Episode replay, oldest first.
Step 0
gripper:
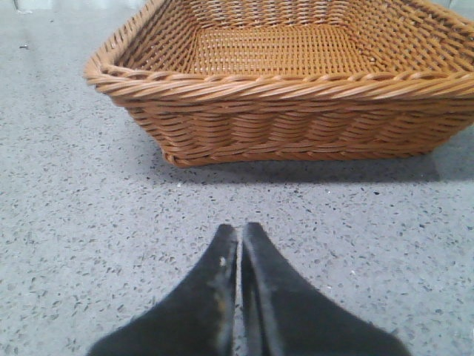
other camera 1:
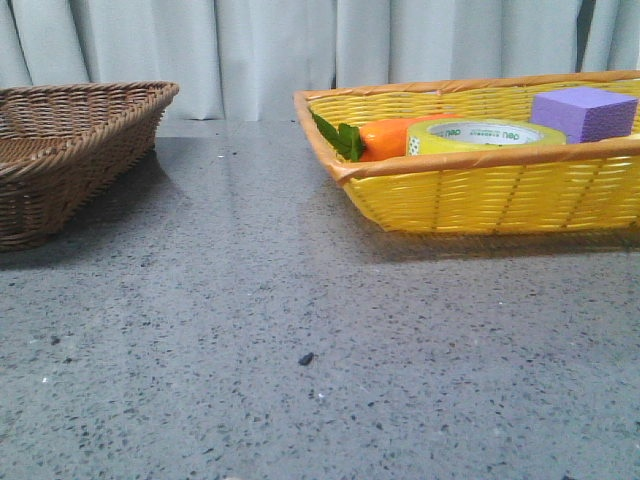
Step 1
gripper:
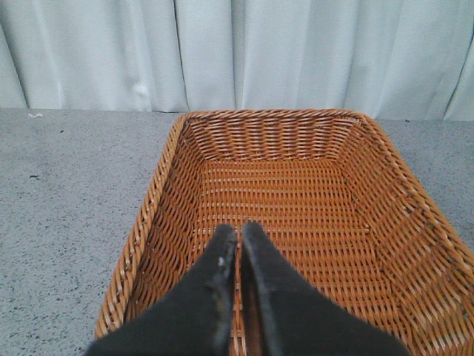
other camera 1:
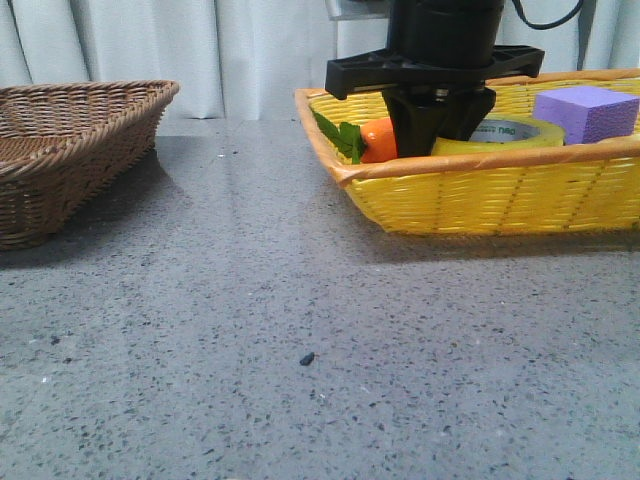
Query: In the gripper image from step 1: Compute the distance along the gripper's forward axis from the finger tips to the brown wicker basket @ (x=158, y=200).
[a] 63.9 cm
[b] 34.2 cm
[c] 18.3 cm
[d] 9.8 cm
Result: c
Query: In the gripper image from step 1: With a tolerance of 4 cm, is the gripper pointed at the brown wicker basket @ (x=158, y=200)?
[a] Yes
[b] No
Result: b
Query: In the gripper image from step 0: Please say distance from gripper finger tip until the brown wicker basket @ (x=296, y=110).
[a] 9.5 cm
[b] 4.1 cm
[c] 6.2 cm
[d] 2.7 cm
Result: a
